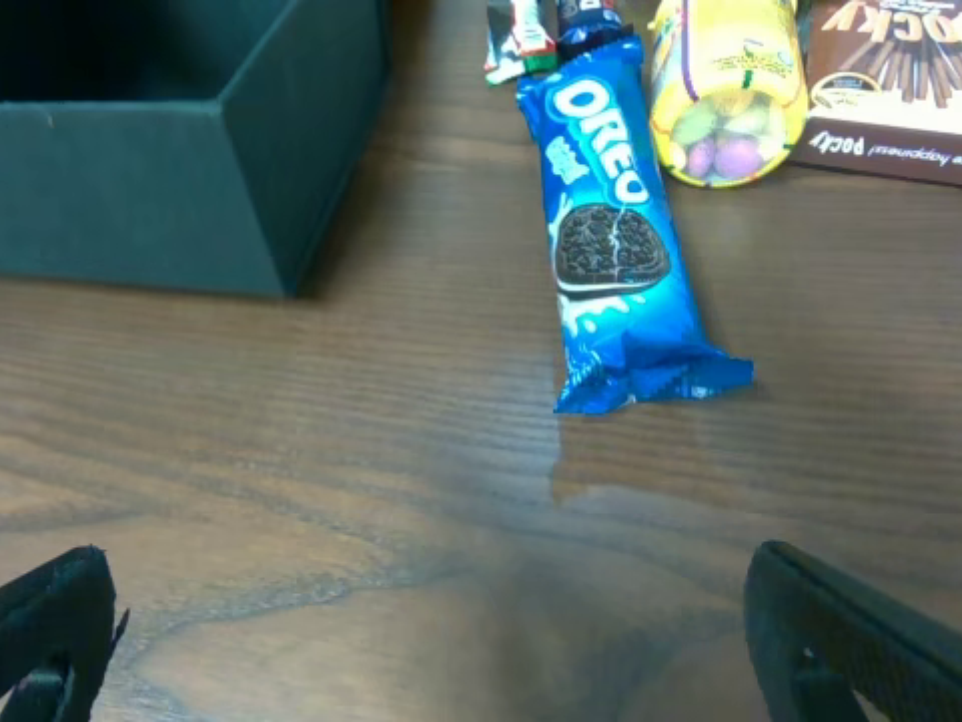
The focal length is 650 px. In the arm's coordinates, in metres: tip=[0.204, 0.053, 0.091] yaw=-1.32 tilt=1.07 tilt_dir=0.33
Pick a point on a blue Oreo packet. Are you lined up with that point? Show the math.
Blue Oreo packet: at (616, 241)
Spot straight below the gripper: (472, 706)
Offset right in the picture ≈ 0.055 m
Offset up in the picture ≈ 0.127 m
Picture right, in the arm's axes = (cos(yaw), sin(yaw)) = (cos(-1.32), sin(-1.32)) = (0.248, -0.969)
Picture up, in the arm's axes = (-sin(yaw), cos(yaw)) = (0.969, 0.248)
Move = offset right × picture right + offset up × picture up = 0.055 × (0.248, -0.969) + 0.127 × (0.969, 0.248) = (0.137, -0.022) m
Goal = tip + move = (0.204, 0.053) + (0.137, -0.022) = (0.341, 0.031) m
Length of the move = √(0.137² + (-0.022)²) = 0.139 m
Lined up (within 0.02 m)? 0.139 ≥ 0.02, so no
